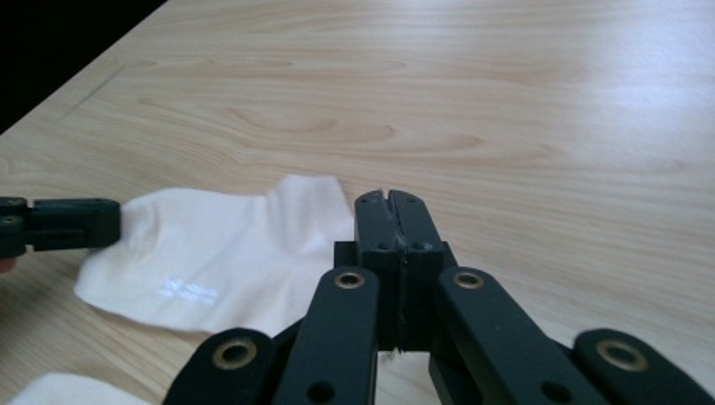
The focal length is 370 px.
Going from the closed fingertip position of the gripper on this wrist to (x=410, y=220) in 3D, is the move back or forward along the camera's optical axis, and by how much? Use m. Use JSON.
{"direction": "back", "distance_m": 0.021}

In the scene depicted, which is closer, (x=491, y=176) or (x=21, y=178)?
(x=491, y=176)

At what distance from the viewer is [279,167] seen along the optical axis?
22.4 centimetres

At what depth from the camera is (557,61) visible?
212 mm

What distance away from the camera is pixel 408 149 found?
20.3cm

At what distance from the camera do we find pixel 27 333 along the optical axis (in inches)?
7.88

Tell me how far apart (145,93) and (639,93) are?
1.236 feet

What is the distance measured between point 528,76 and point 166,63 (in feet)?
1.109

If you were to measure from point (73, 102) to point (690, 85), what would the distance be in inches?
19.59

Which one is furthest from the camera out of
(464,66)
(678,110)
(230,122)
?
(230,122)

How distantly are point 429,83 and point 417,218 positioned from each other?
0.164 m

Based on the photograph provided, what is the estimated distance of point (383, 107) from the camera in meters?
0.231

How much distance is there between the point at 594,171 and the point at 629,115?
0.130 feet

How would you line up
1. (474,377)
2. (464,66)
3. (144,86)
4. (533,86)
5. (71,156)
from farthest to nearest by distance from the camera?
(144,86)
(71,156)
(464,66)
(533,86)
(474,377)

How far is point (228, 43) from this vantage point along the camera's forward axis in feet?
1.166

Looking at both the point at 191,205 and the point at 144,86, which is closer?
the point at 191,205

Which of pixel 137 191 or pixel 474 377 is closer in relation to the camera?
pixel 474 377

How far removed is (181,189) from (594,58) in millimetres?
260

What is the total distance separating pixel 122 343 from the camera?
17.8cm

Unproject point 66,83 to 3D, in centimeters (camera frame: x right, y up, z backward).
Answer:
(-33.0, 13.5, -41.4)

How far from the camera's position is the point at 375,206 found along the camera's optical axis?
0.105m

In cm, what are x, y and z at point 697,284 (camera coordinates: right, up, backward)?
(11.8, -2.9, -12.7)

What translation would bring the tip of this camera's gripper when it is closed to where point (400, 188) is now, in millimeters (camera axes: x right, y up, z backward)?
(14, 14, -76)

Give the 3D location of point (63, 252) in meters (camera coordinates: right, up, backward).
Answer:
(-0.189, -0.032, -0.234)

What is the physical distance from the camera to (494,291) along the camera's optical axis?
0.070 m

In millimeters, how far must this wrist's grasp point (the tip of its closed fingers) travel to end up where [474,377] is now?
60

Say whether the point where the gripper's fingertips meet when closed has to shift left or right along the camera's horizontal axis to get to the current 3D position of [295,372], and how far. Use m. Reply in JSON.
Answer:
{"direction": "left", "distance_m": 0.017}
